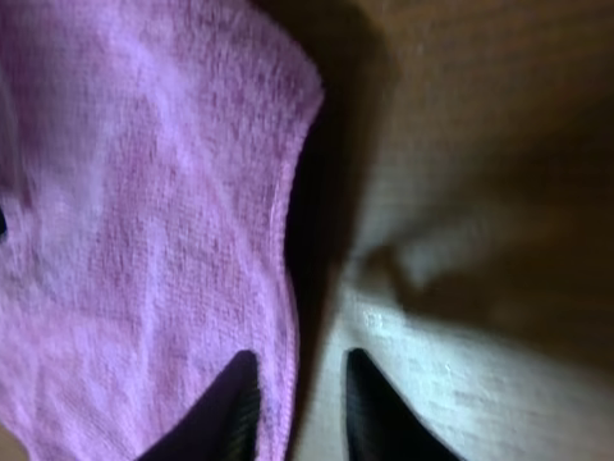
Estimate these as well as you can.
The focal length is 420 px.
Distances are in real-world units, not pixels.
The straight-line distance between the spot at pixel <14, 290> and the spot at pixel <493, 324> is 0.221 metres.
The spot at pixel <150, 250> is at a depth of 0.149 metres.
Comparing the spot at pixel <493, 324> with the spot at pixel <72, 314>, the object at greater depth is the spot at pixel <72, 314>.
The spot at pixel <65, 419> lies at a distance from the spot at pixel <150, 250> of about 0.136 metres.
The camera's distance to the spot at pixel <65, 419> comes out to 0.216 metres.
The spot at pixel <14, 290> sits 0.206 metres from the camera.
